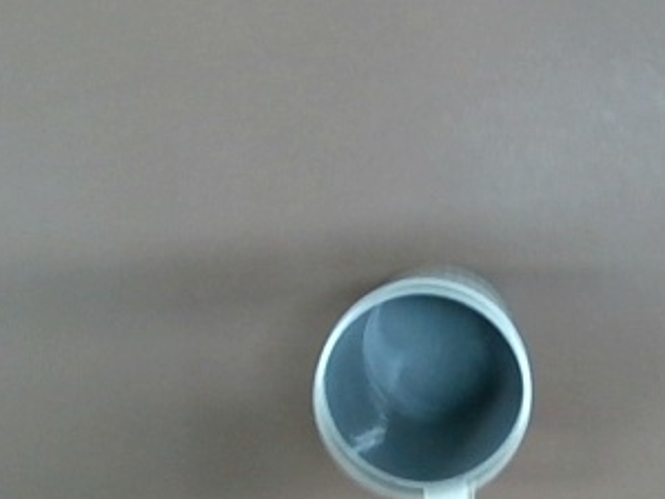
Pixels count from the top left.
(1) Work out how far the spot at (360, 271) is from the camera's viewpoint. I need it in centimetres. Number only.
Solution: 41.7
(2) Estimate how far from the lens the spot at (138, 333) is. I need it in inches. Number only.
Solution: 17.3
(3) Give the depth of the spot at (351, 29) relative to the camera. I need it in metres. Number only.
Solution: 0.409
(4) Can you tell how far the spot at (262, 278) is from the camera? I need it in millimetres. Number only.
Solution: 426
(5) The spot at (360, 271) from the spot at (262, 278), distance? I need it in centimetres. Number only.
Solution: 4.7
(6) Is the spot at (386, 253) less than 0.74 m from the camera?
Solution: Yes
